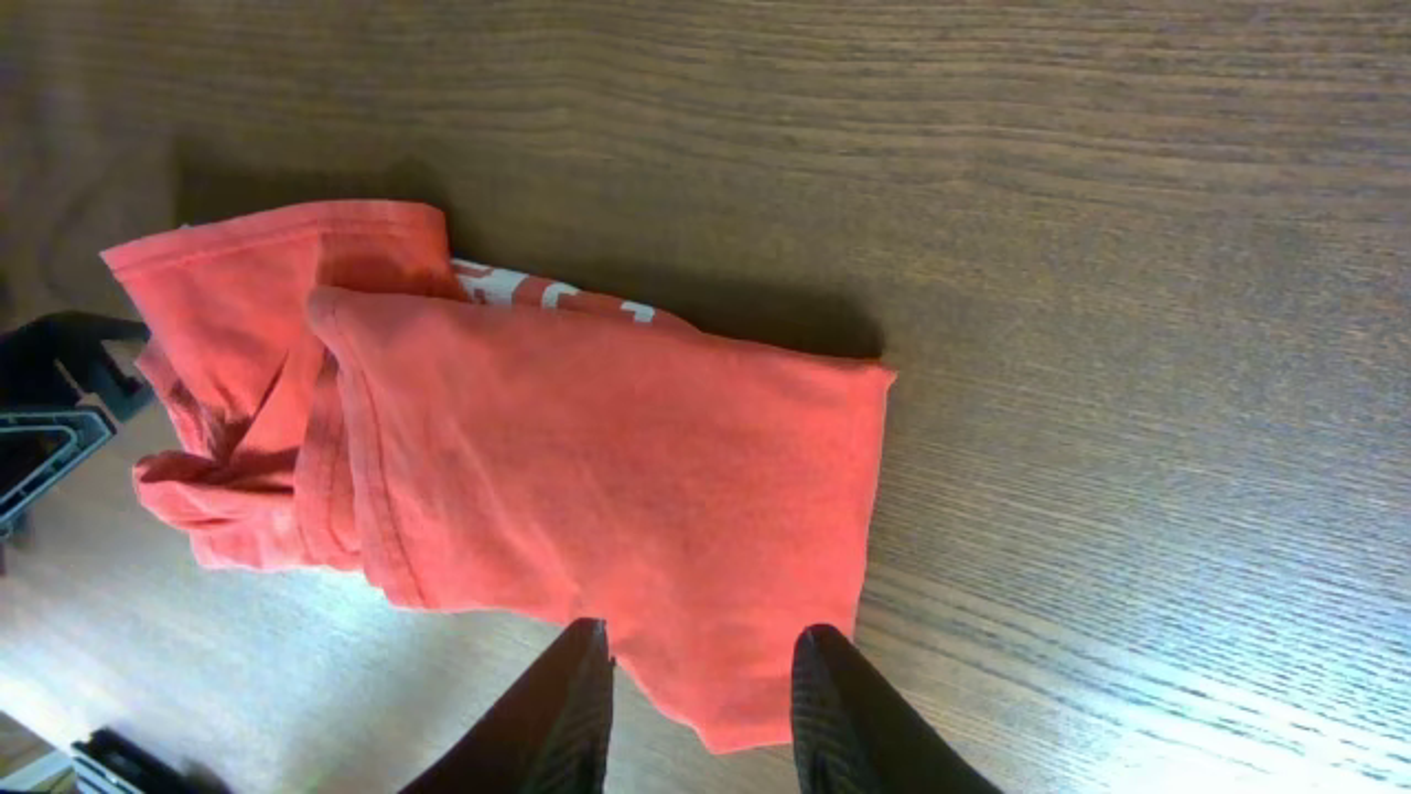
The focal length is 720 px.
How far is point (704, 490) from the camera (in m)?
0.254
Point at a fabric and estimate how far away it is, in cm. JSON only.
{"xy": [576, 462], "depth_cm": 27.0}
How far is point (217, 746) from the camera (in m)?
0.509
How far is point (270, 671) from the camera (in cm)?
45.7
